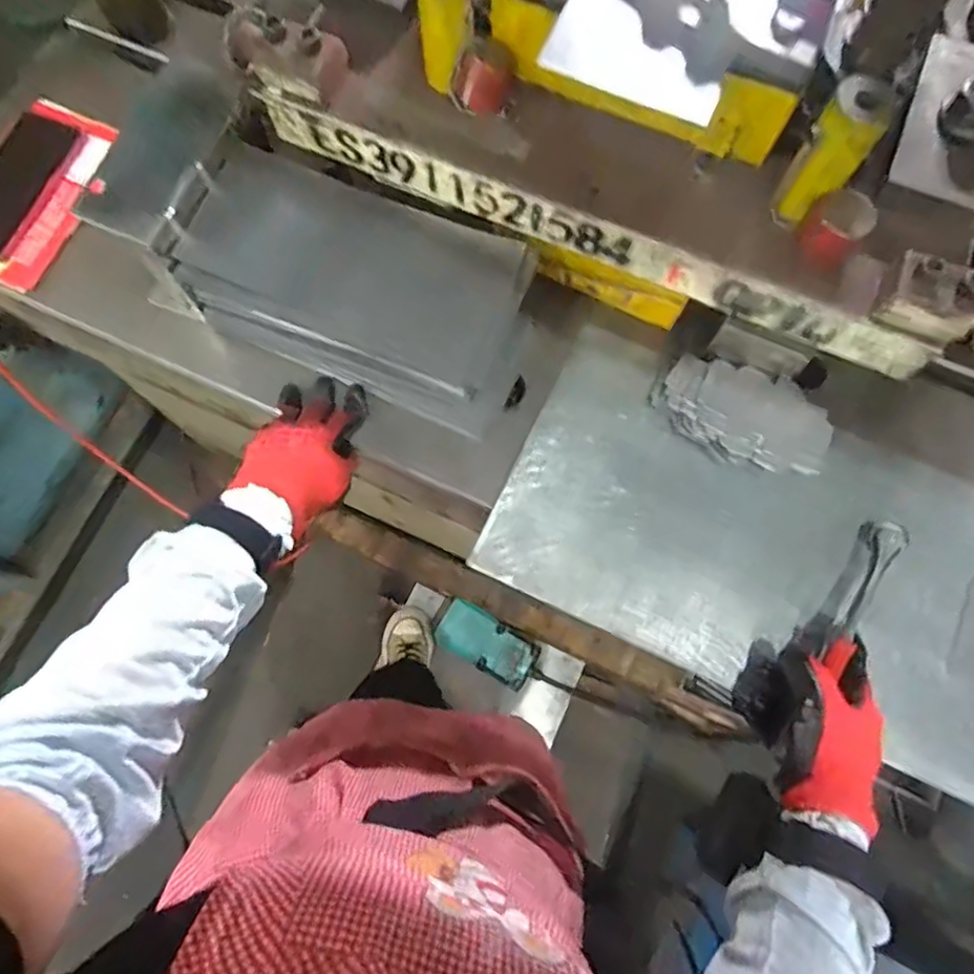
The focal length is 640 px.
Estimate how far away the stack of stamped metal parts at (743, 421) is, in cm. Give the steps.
Edge pixels: (659, 388), (830, 443)
True size ≈ 15.7 cm
Apparent size = √((830 − 659)² + (443 − 388)²) = 180 px
Depth = focal length × true size / apparent size = 640 × 15.7 / 180 = 55.8 cm
